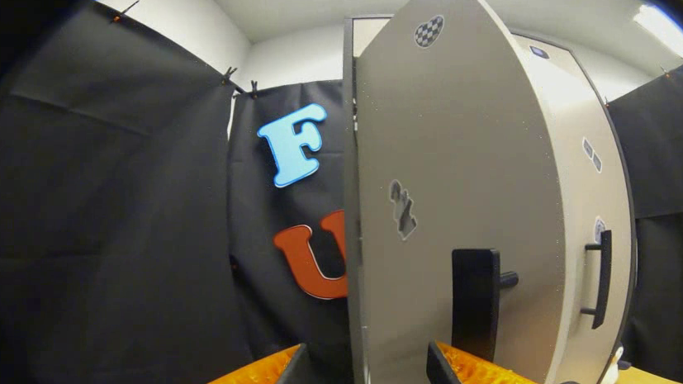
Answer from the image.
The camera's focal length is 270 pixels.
Depth-wise, of pixel (350, 197) and pixel (179, 331), the nearer is pixel (350, 197).
For pixel (178, 212) versus pixel (334, 356), the deeper object is pixel (334, 356).
distance from pixel (179, 331) to pixel (219, 354) is roughly 0.211 metres
